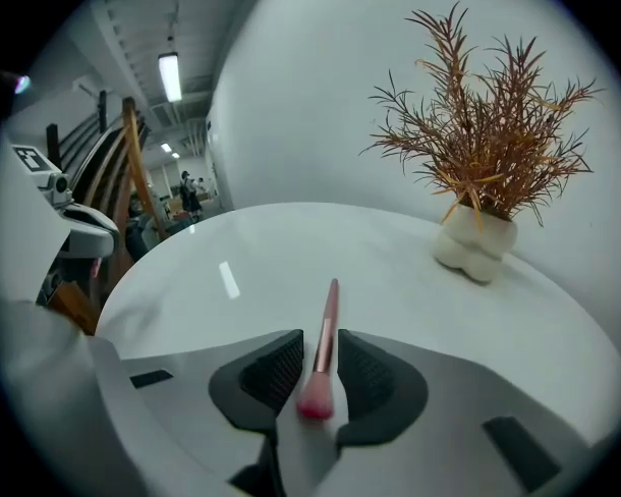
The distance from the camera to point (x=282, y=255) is 22.3 cm.
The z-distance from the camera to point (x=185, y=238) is 32.8 cm.
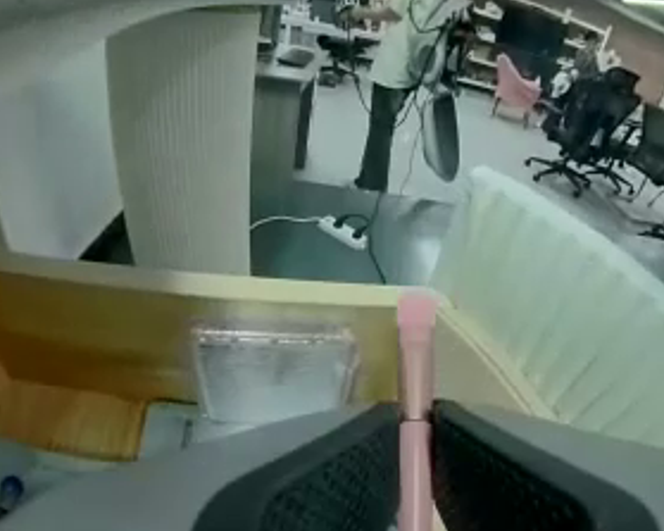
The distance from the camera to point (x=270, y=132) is 156.2 cm.
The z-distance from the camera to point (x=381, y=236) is 133.1 cm.
